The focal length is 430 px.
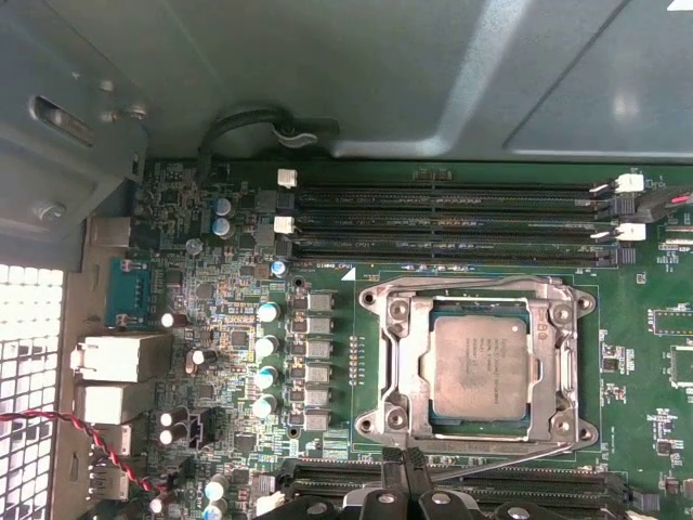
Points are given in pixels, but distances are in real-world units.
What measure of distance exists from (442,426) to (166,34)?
17.2cm

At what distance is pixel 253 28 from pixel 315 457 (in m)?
0.165

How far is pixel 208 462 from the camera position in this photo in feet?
0.623

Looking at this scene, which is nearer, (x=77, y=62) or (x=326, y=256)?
(x=77, y=62)

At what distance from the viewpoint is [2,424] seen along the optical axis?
0.454ft

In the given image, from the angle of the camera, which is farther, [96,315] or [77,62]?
[96,315]

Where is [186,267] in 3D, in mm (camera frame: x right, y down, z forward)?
(-74, 1, 198)

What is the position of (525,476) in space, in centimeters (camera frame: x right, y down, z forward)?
(7.5, 8.8, 17.8)

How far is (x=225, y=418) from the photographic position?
7.52 inches

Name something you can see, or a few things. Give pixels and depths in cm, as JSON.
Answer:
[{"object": "cpu", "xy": [479, 367], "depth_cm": 17.9}, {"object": "green motherboard", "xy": [639, 379], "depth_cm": 18.3}]

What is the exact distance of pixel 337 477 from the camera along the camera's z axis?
18.3cm

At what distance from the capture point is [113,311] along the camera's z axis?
0.617 feet

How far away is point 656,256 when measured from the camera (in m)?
0.187

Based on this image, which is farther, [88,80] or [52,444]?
[52,444]

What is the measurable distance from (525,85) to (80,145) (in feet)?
0.450

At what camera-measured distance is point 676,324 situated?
0.604 ft

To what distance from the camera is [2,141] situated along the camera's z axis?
10.7 cm
